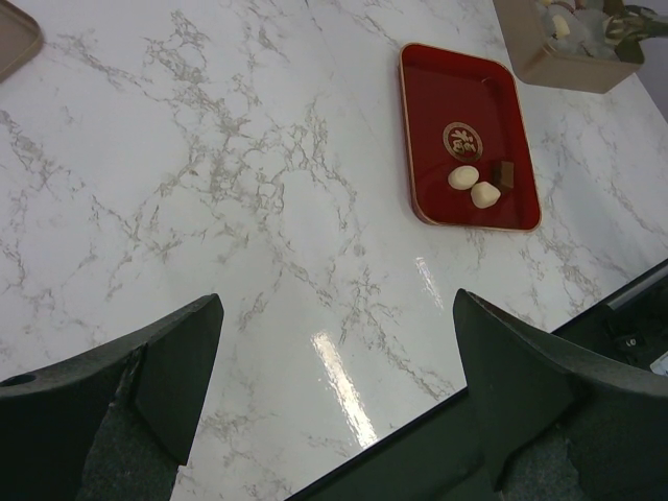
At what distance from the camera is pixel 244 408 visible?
1.117 feet

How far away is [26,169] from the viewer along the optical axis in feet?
1.123

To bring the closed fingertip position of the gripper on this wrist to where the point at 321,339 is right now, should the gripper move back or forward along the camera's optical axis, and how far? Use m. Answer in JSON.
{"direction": "forward", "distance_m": 0.228}

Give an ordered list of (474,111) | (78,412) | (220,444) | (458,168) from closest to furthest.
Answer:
(78,412) < (220,444) < (458,168) < (474,111)

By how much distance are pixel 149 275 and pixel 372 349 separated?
0.690 ft

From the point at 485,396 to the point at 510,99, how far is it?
51.1 cm

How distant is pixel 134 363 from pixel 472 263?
1.355ft

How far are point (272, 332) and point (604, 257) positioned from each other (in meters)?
0.432

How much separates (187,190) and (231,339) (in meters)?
0.144

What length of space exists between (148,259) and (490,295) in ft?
1.134

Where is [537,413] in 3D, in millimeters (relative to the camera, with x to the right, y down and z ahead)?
(42, 34, 86)

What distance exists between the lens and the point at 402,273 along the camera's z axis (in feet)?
1.384

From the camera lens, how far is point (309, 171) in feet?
1.392

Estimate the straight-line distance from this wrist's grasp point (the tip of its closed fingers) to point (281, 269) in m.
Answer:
0.241

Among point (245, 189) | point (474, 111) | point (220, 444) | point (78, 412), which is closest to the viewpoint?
point (78, 412)

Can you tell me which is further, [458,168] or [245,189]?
[458,168]

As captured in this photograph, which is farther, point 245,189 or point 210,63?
point 210,63

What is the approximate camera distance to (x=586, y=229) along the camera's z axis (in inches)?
20.57

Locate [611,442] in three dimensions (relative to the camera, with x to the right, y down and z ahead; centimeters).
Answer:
(4.2, 3.0, 6.3)

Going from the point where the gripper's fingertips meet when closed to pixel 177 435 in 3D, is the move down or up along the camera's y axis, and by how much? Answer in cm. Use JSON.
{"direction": "down", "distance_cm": 3.1}

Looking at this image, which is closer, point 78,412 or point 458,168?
point 78,412

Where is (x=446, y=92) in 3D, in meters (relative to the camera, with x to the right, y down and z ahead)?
(0.134, -0.202, 0.515)

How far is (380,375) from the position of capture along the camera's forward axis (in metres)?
0.384

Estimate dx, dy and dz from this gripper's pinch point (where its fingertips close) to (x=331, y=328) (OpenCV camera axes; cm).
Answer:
(-0.7, 5.3, 23.3)

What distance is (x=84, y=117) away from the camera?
370 mm

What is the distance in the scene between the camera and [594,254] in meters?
0.515

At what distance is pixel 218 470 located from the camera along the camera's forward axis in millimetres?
322
